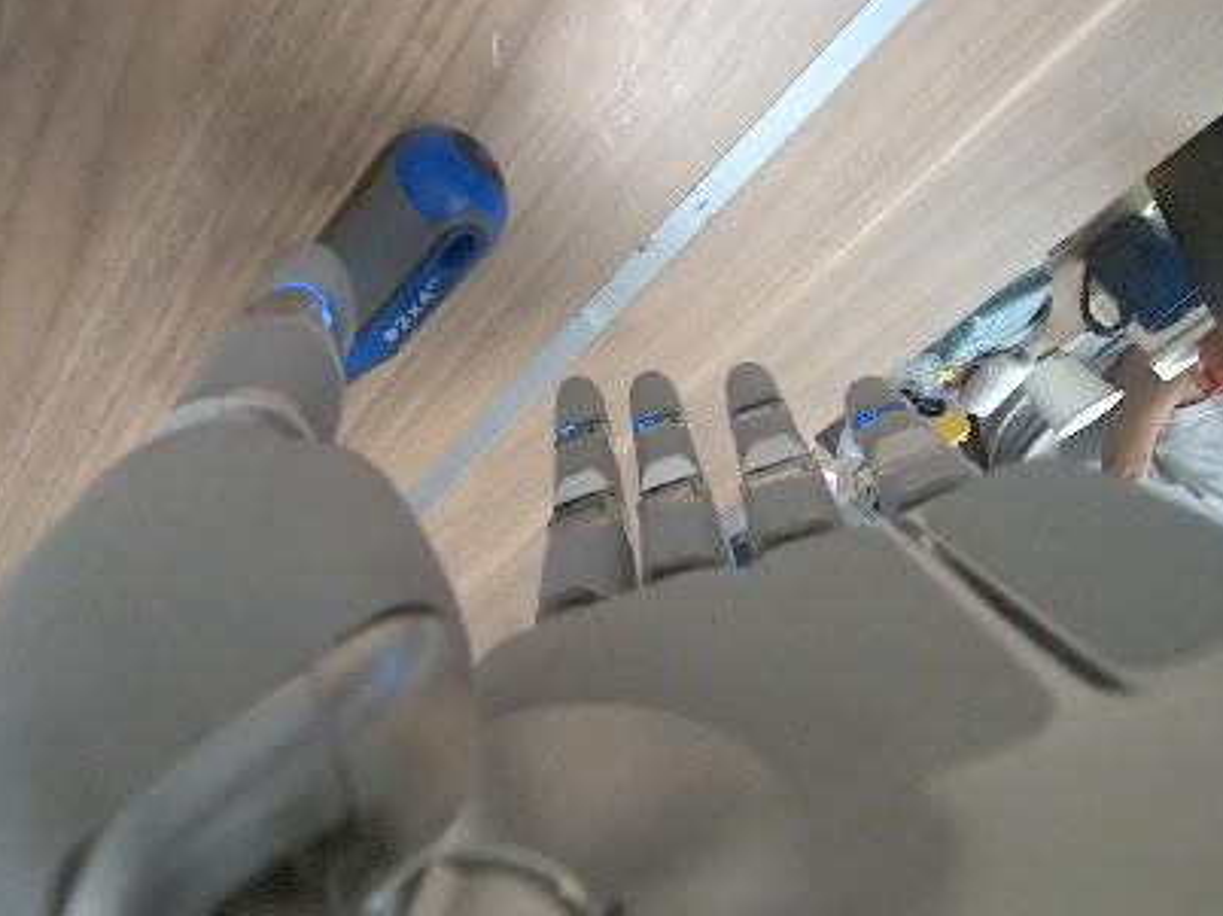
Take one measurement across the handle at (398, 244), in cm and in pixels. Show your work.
Real size ≈ 3.3 cm
Opposite edges: (349, 198), (449, 291)
Size in the image = √((449 - 349)² + (291 - 198)²) = 137 px
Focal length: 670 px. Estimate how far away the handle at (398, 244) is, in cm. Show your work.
Depth = focal length · real size / size in the image = 670 · 3.3 / 137 = 16.1 cm
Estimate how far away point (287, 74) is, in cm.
15.4
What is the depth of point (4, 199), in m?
0.149
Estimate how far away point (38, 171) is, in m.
0.148
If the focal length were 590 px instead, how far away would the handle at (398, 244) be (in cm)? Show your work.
Depth = focal length · real size / size in the image = 590 · 3.3 / 137 = 14.2 cm
